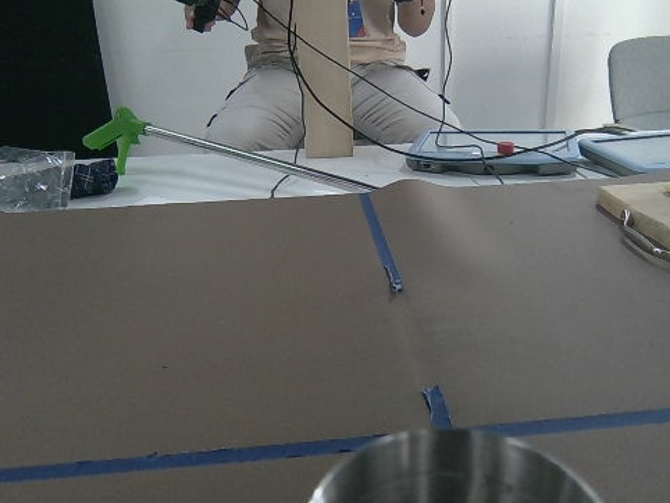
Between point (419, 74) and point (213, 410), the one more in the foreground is point (213, 410).
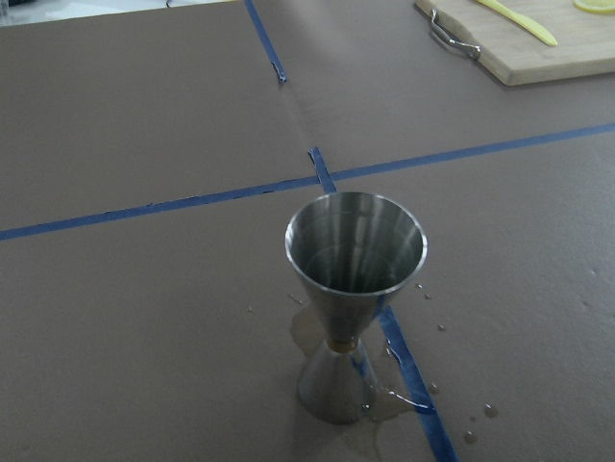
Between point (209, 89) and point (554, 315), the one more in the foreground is point (554, 315).
